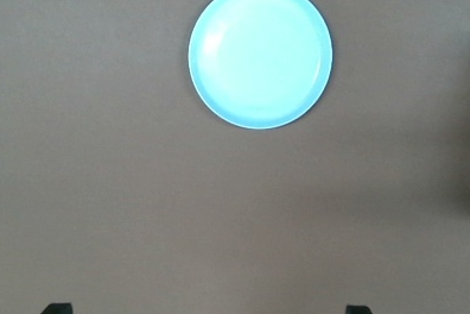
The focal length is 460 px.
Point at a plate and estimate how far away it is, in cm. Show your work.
Location: (261, 39)
Opposite edges: (189, 55), (331, 55)
Span in pixels = 331 - 189 = 142 px
True span ≈ 18.5 cm
Distance = focal length × true span / span in pixels = 460 × 18.5 / 142 = 59.9 cm
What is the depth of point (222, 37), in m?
0.599
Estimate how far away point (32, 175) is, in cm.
65.6
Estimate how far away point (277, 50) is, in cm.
60.0
